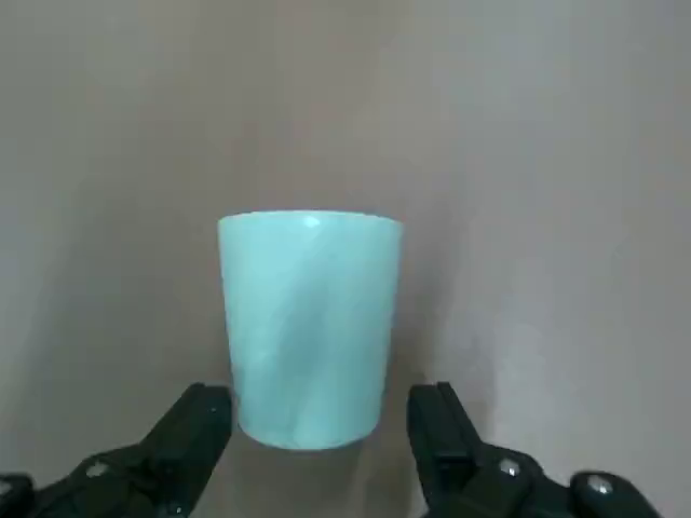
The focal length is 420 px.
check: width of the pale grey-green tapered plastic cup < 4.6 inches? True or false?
True.
